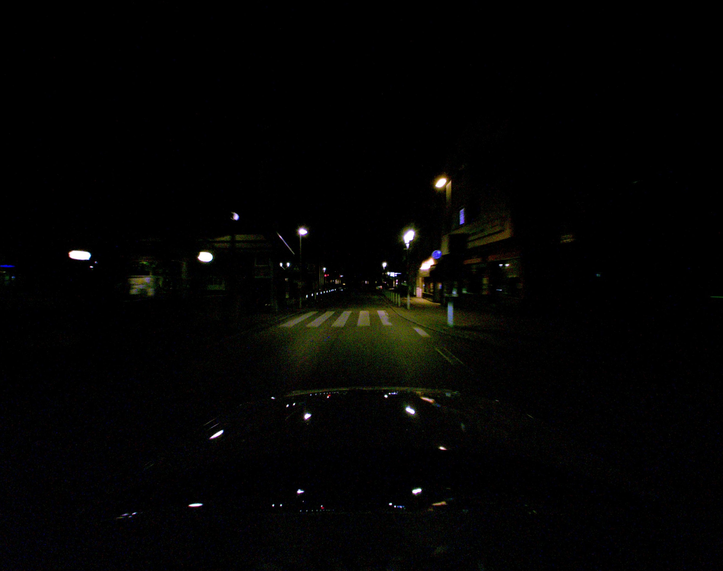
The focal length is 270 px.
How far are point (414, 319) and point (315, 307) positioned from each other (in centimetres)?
898

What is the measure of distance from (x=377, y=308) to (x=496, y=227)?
29.2ft

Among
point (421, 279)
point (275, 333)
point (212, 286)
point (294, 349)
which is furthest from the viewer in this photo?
point (212, 286)

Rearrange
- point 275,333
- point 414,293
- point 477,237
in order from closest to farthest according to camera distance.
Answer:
point 275,333
point 477,237
point 414,293

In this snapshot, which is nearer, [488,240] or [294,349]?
[294,349]

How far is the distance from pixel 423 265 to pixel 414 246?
10228 mm

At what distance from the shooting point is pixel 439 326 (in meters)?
9.37

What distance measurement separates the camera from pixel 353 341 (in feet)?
23.9

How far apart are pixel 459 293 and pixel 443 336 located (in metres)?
11.1

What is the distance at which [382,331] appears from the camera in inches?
344

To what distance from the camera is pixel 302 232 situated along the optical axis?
17.9 m

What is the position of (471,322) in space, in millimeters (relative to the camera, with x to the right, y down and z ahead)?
(4016, 1440, 10321)

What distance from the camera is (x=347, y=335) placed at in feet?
27.2

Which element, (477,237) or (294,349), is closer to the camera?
(294,349)

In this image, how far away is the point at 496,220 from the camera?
1136 cm

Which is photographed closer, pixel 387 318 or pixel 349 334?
pixel 349 334

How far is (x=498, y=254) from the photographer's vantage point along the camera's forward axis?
1343 centimetres

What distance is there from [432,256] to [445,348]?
17.1 m

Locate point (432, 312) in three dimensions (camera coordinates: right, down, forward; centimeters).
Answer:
(345, 147, 1407)

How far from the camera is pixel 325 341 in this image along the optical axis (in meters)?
7.47

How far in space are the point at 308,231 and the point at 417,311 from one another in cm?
881

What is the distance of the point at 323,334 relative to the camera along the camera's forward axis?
8.63m

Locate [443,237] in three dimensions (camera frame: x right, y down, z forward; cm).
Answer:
(515, -307, 1819)
